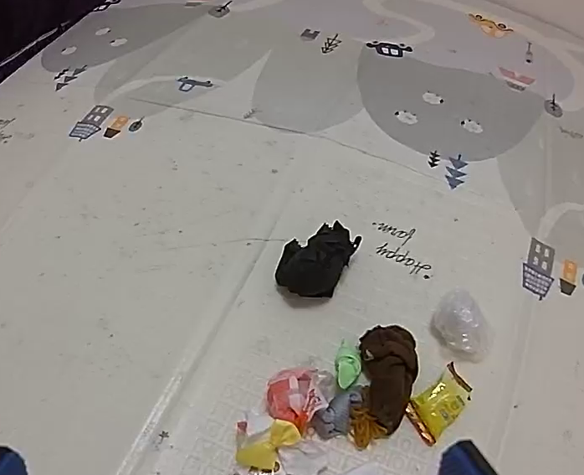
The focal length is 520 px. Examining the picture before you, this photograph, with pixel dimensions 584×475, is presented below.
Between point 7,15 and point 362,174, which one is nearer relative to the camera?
point 362,174

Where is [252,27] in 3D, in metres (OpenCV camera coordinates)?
(-0.081, -0.491, 1.122)

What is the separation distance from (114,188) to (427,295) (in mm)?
509

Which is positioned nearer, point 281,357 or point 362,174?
point 281,357

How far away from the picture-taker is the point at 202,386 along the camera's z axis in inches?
23.43

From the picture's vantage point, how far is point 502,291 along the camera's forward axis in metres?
0.691

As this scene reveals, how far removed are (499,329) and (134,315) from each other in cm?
49.6

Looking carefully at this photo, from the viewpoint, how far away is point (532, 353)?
636mm

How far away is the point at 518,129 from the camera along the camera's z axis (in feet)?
3.053

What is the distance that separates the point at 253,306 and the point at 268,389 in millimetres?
144

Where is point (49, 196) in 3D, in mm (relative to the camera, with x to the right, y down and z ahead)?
(-398, -77, 782)

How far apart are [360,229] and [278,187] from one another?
0.473 feet

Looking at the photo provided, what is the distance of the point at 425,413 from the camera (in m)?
0.567

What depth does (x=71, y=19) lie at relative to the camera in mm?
1200

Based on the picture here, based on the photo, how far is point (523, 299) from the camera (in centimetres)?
68.5

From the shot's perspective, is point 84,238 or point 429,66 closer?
point 84,238

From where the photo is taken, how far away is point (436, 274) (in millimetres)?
707
